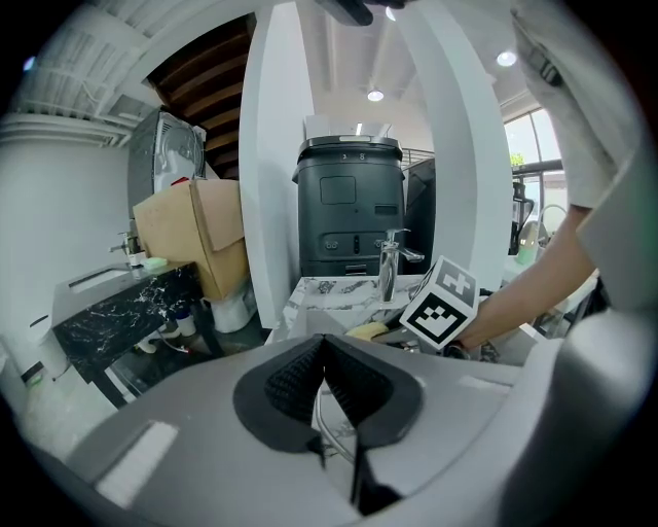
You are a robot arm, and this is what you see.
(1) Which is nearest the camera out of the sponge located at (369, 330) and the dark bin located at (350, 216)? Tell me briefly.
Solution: The sponge.
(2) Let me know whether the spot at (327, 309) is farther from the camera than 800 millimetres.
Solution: no
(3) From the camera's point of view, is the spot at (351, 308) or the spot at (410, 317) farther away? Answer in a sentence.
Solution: The farther one is the spot at (351, 308).
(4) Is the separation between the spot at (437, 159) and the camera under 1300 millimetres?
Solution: yes
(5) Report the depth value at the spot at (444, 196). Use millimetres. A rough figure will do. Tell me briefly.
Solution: Approximately 517 millimetres.
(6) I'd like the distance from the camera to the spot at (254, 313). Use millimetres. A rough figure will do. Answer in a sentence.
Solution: The depth is 1114 millimetres.
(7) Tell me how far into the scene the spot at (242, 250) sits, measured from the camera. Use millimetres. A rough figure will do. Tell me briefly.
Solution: Roughly 682 millimetres.
